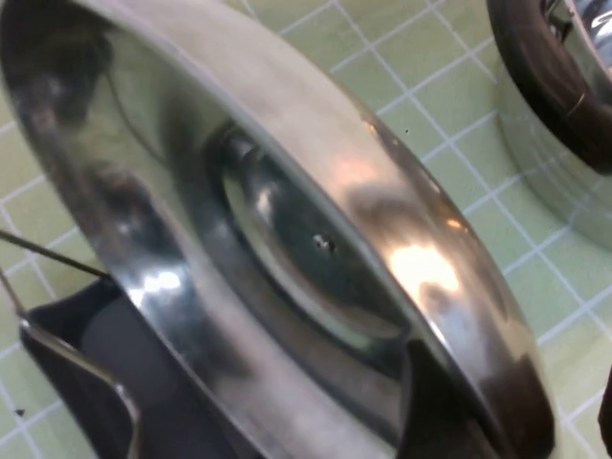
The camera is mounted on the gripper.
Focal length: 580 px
The actual distance between the rack located at [85, 373] and pixel [443, 338] is close to twenty-nine centimetres.
In this image, the depth of the rack located at [85, 373] is roughly thirty-three centimetres.
Pixel [197, 430] and pixel [376, 75] are twenty-five centimetres apart.
Seen from the camera, of pixel [197, 430] and pixel [376, 75] the further one is pixel [376, 75].
